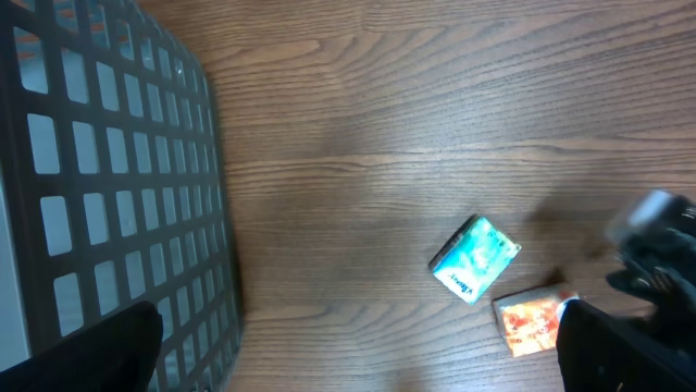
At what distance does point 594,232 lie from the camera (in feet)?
1.145

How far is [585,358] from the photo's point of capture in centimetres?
7.8

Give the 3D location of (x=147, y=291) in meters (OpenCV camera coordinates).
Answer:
(-0.115, 0.054, 0.200)

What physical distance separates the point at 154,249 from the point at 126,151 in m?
0.061

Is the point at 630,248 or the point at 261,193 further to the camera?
the point at 261,193

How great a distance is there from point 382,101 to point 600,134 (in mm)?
216

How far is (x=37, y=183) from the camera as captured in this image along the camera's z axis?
13.7 cm

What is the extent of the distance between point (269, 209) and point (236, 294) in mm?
96

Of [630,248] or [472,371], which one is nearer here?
[630,248]

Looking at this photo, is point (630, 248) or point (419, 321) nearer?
point (630, 248)

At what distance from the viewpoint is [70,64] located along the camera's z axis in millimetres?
163

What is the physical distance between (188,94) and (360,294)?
25.5cm

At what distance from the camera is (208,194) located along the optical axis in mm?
314

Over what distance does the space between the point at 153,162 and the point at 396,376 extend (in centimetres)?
32.0

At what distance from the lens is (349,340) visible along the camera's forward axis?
15.17 inches

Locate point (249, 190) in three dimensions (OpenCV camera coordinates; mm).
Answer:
(-109, -8, 385)

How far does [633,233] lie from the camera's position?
8.60 inches

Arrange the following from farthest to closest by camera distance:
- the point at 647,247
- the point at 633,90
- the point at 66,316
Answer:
1. the point at 633,90
2. the point at 647,247
3. the point at 66,316

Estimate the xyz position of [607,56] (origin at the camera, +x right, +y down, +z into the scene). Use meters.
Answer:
(0.248, -0.135, 0.336)

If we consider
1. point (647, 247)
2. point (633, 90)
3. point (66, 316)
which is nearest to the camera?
point (66, 316)

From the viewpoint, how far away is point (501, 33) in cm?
34.5

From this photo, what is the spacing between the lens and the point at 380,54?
1.178ft

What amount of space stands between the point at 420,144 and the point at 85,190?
28.3 centimetres
